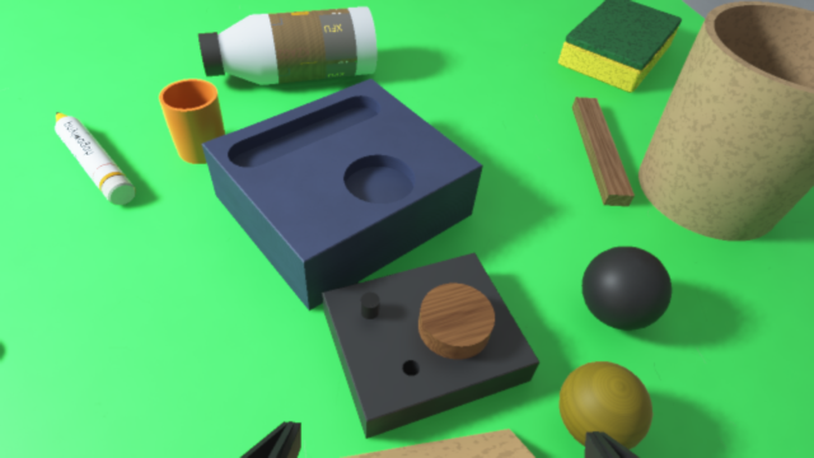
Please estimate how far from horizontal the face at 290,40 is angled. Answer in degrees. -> 48°
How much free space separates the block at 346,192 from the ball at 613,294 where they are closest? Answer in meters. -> 0.076 m
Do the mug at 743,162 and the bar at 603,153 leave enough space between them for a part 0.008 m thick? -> yep
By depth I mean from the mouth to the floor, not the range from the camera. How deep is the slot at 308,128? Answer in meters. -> 0.009 m
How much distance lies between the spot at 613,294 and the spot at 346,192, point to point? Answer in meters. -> 0.141 m
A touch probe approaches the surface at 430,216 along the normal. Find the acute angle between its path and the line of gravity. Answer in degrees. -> 90°
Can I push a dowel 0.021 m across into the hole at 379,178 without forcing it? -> yep
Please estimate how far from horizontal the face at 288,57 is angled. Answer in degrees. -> 76°
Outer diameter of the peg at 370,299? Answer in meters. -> 0.009 m
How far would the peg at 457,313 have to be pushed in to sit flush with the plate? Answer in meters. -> 0.012 m
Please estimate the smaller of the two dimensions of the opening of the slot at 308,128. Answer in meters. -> 0.024 m
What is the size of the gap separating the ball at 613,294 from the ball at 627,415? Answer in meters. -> 0.028 m
